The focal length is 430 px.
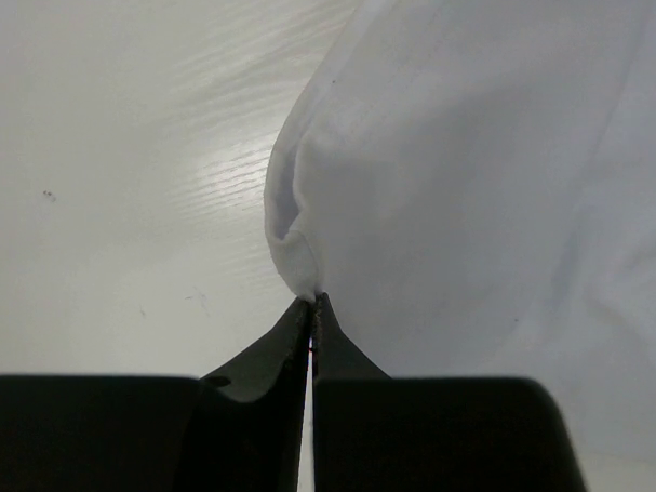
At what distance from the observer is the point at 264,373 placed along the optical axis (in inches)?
3.11

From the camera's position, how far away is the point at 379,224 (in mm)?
204

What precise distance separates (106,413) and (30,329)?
28.7 cm

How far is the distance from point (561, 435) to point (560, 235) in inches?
7.38

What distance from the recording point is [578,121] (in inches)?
7.07

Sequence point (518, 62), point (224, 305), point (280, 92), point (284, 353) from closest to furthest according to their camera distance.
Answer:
point (284, 353)
point (518, 62)
point (280, 92)
point (224, 305)

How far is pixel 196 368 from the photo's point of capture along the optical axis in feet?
0.83

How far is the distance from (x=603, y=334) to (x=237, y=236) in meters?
0.19

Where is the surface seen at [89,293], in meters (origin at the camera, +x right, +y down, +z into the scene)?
(-0.140, 0.028, 0.247)

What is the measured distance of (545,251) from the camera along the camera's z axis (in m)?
0.20

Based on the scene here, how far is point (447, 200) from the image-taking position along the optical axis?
197 mm

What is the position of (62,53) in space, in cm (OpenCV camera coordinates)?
(-13.0, -9.4, 20.7)

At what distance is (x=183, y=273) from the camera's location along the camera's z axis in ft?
0.77

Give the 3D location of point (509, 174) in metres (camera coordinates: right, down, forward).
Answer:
(0.082, -0.032, 0.190)

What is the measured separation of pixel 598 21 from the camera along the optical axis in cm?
16.7

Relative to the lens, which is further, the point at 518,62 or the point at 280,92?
the point at 280,92

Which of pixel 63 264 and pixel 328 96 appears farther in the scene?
pixel 63 264

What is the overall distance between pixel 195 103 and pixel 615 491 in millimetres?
313

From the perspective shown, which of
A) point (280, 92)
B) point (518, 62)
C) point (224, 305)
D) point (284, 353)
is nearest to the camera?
point (284, 353)

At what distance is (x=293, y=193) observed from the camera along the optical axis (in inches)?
8.16

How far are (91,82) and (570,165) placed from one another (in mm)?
229

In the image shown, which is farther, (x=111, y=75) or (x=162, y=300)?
(x=162, y=300)

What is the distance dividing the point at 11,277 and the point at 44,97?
0.11 meters
